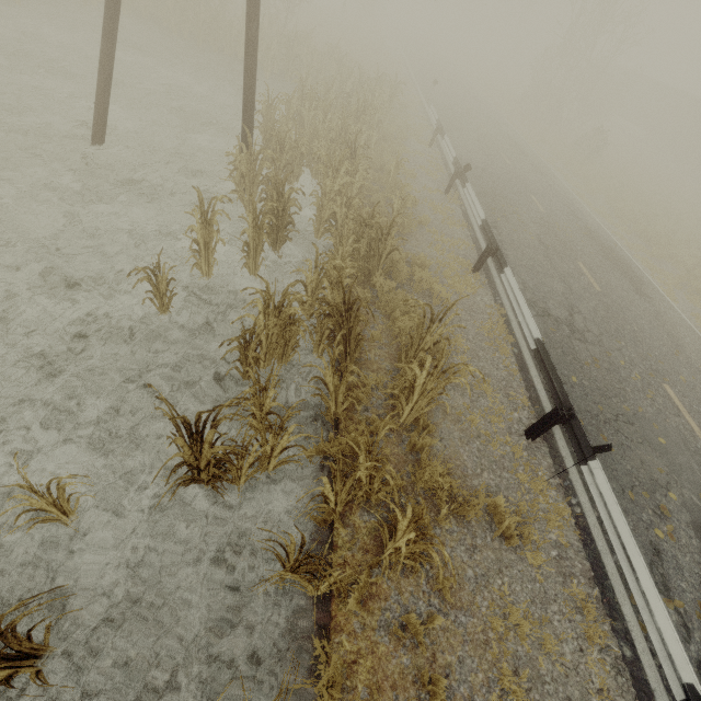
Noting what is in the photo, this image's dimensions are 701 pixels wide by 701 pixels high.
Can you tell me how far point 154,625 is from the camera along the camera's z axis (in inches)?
143

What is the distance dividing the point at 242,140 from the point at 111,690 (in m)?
9.81

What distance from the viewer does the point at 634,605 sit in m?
4.67

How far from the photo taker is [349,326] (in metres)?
5.61

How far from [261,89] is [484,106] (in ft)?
63.6

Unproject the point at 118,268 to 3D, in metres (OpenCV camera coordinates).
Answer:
(-4.39, -1.55, 6.64)

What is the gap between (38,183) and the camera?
299 inches

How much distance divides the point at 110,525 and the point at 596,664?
600cm

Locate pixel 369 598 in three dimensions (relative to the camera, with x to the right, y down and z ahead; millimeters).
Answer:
(222, 2875, 4062)

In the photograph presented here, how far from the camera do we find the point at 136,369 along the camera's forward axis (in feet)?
17.7

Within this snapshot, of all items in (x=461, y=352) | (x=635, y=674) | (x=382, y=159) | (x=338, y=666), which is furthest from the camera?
(x=382, y=159)

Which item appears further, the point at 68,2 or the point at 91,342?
the point at 68,2

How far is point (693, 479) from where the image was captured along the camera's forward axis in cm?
642

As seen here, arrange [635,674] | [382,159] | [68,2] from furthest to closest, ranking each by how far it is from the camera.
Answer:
1. [68,2]
2. [382,159]
3. [635,674]

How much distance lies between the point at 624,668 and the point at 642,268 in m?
14.4

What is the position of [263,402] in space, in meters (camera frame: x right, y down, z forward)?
(-1.12, 0.67, 4.52)

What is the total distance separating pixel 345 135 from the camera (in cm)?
1104

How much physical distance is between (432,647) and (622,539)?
9.26ft

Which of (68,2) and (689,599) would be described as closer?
(689,599)

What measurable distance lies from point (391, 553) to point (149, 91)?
15955 millimetres

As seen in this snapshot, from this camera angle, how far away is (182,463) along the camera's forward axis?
375 cm

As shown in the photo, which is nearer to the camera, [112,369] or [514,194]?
[112,369]
